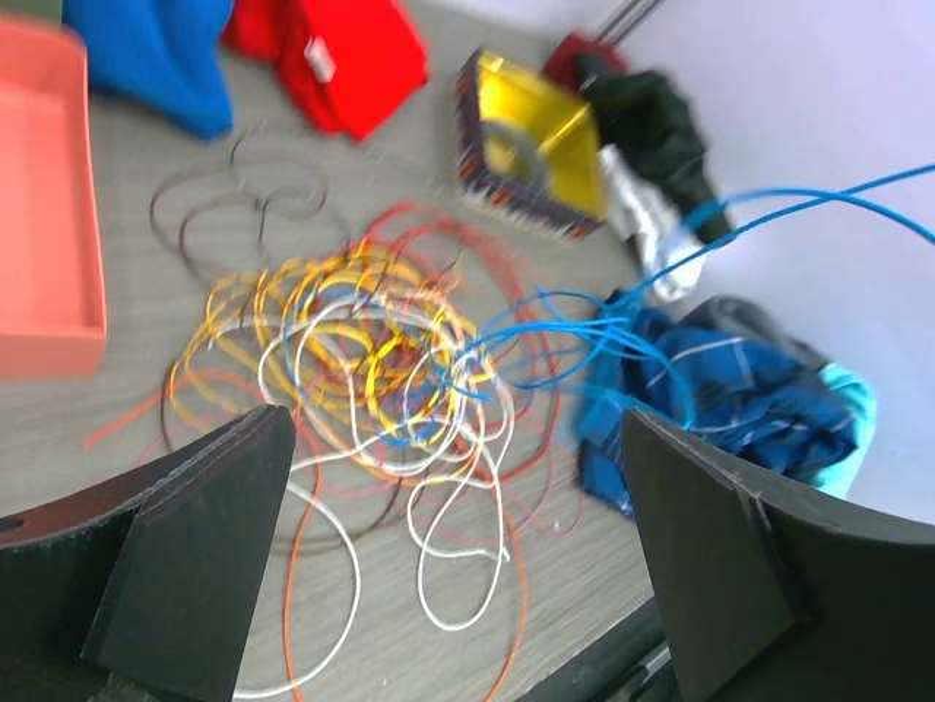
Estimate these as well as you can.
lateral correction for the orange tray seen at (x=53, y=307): left by 238 mm
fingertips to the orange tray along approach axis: 153 mm
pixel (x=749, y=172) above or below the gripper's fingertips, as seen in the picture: above
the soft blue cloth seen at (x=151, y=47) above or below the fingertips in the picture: above
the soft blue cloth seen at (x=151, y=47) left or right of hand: left
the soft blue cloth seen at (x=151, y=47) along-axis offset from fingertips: 320 mm
